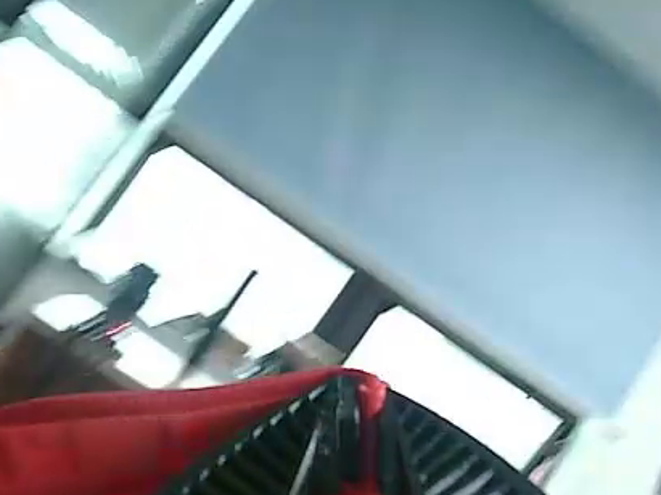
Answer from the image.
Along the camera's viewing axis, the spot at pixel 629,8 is 2.41 m out.
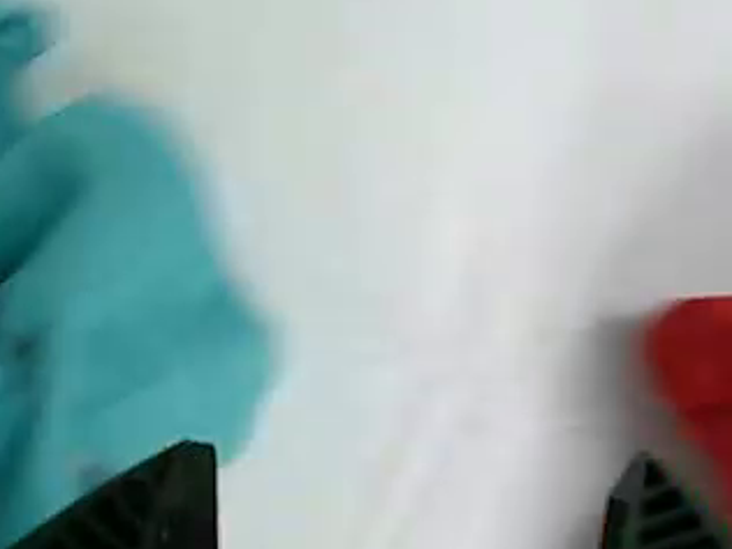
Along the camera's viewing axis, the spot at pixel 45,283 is 0.21 m out.
